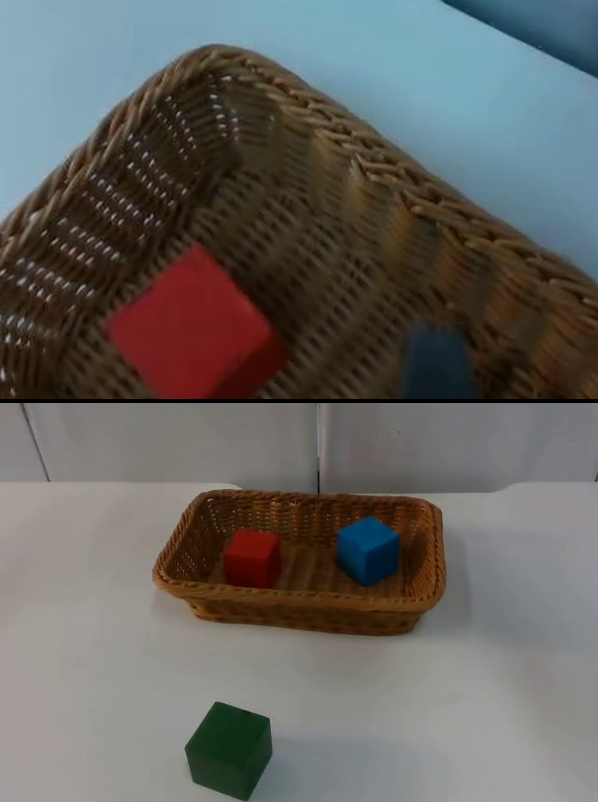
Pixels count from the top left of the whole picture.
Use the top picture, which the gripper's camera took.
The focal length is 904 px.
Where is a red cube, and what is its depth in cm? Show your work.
Pixel: (192, 334)
Endpoints: (147, 387), (247, 298)
Size in pixels = √((247 - 147)² + (387 - 298)²) = 134 px
Real size ≈ 4.9 cm
Distance = focal length × real size / size in pixels = 904 × 4.9 / 134 = 33.1 cm
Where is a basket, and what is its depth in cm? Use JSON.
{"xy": [320, 136], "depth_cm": 38.2}
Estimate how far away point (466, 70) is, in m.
0.450
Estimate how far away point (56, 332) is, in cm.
40.0
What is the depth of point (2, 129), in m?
0.463
